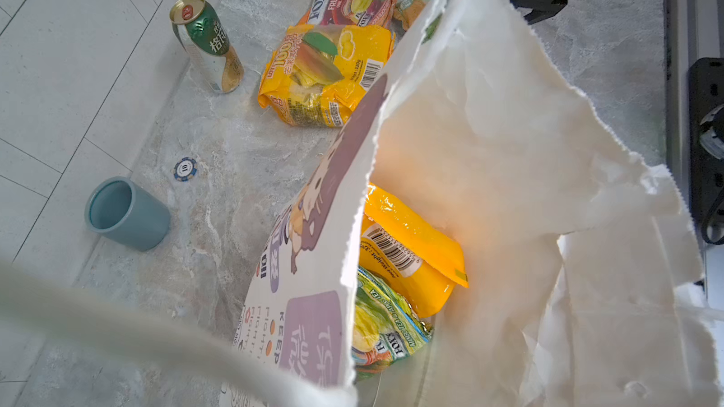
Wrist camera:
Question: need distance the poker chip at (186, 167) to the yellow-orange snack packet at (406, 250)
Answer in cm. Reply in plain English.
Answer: The Euclidean distance from the poker chip at (186, 167) to the yellow-orange snack packet at (406, 250) measures 39.8 cm.

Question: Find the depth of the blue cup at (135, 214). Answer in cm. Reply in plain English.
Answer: The blue cup at (135, 214) lies at roughly 39.5 cm from the camera.

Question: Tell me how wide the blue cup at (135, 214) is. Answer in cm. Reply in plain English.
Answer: The estimated width of the blue cup at (135, 214) is 7.4 cm.

